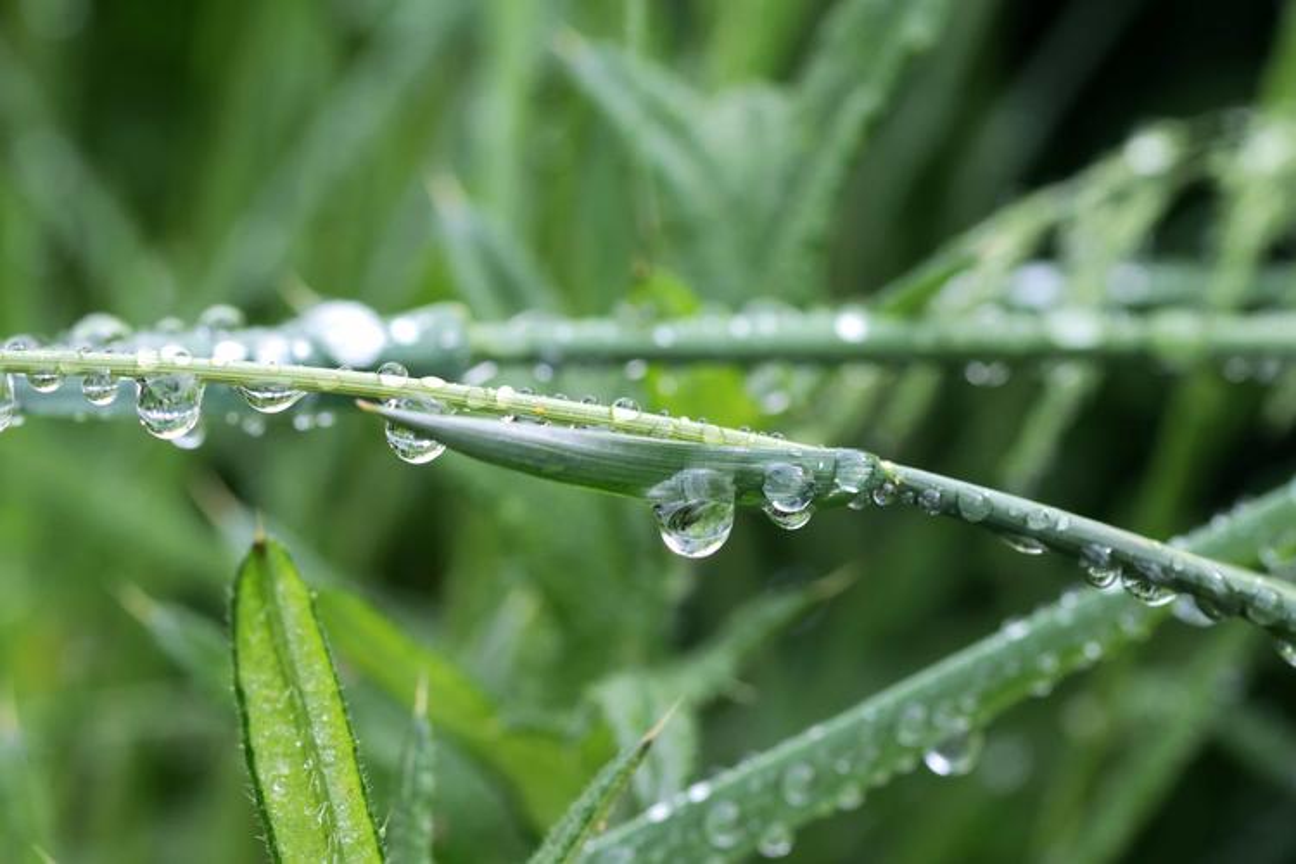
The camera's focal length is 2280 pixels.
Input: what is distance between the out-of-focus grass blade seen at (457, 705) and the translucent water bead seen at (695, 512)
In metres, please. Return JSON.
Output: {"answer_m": 0.038}
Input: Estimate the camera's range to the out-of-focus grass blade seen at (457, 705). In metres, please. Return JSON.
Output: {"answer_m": 0.123}
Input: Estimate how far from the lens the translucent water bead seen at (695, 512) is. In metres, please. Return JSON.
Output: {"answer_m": 0.089}
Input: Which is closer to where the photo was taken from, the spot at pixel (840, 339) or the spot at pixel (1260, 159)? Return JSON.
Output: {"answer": "spot at pixel (840, 339)"}
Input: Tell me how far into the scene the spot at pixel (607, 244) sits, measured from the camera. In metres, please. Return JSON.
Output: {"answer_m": 0.159}
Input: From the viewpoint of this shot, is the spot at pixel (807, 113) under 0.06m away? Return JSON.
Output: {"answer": false}
